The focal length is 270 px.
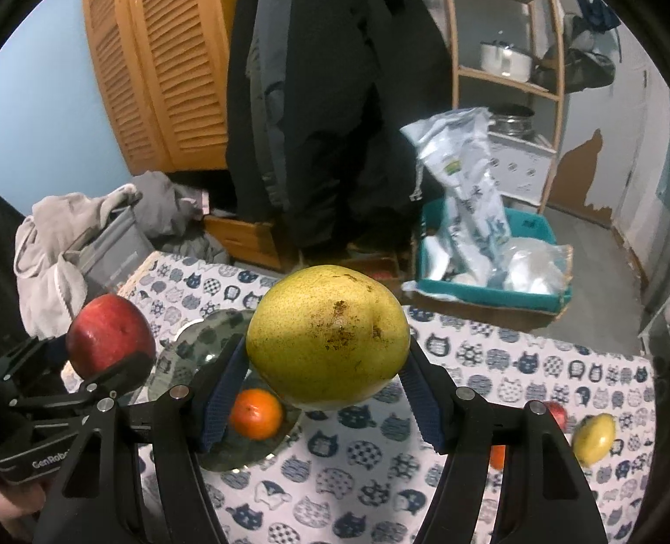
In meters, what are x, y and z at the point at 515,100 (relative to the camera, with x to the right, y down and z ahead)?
(0.617, -0.572, 0.616)

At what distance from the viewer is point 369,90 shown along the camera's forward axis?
42.3 cm

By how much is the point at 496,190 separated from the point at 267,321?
2.064ft

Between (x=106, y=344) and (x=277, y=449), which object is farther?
(x=277, y=449)

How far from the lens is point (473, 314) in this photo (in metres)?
0.486

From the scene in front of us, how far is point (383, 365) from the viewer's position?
0.085 metres

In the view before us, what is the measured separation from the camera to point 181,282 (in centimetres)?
49.2

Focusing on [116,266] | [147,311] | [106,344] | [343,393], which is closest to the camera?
[343,393]

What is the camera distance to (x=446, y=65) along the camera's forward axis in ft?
1.586

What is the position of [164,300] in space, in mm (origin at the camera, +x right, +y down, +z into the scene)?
(-343, 59, 465)

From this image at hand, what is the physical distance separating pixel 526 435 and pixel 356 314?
0.231ft

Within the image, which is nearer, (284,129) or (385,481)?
(385,481)

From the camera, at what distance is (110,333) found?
0.118 meters

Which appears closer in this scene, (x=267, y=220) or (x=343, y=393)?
(x=343, y=393)

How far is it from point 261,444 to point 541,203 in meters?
0.819

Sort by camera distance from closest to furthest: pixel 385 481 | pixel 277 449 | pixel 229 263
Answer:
pixel 385 481
pixel 277 449
pixel 229 263

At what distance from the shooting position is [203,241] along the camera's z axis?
92.7cm

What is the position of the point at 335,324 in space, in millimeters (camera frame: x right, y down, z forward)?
(0, 16, 84)

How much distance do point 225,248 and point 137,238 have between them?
0.454 m

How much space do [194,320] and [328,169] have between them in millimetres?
389

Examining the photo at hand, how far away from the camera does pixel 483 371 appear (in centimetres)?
32.2

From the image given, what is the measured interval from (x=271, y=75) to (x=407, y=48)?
11.07 inches

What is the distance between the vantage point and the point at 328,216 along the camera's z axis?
590 mm
